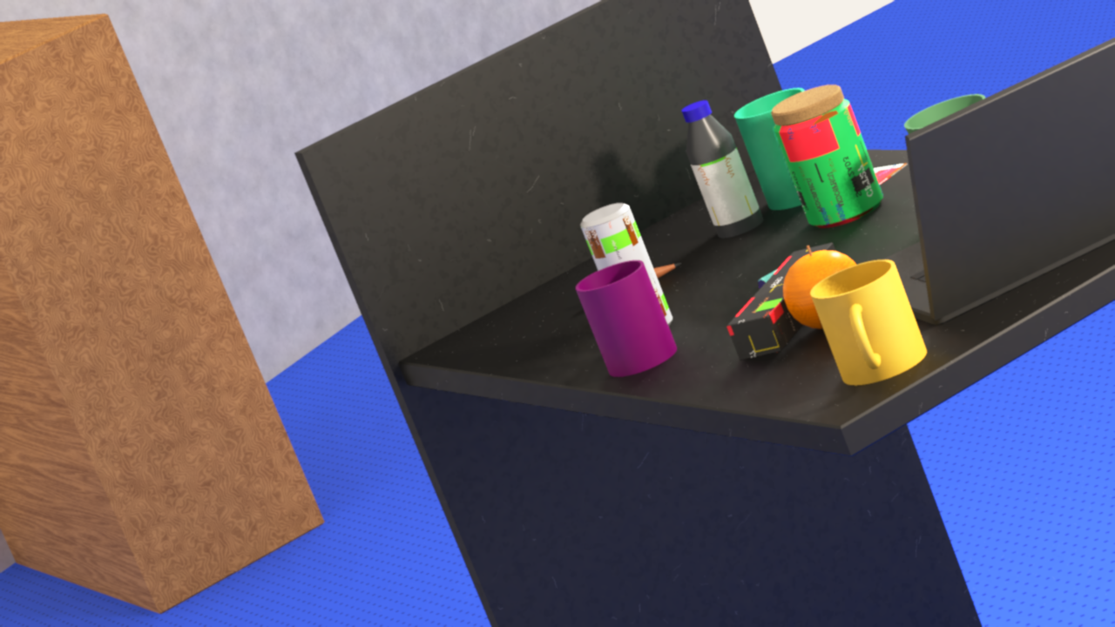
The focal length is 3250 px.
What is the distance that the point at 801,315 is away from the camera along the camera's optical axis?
3.093 metres

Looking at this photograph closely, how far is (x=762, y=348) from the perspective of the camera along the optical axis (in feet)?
10.203

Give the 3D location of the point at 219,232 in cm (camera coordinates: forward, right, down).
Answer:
(731.2, -75.8, -18.1)

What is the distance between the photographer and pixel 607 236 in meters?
3.285

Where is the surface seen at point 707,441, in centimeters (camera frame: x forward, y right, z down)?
(379.9, 17.5, 15.0)

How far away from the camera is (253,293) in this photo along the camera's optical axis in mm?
7367

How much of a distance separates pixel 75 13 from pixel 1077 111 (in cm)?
442.9

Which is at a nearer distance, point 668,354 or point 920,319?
point 920,319

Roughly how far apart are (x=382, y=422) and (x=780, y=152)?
3.238 metres

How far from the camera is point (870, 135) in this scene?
7.419 meters

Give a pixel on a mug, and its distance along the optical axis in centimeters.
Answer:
(626, 318), 319.8 centimeters

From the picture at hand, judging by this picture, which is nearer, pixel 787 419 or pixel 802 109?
pixel 787 419

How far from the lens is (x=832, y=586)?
3.894 m

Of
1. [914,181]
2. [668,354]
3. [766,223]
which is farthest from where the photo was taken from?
[766,223]

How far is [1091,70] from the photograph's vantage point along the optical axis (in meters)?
2.906

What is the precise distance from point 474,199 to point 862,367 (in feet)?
2.727

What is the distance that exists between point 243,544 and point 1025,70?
2.350 m

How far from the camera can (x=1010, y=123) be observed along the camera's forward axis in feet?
9.501
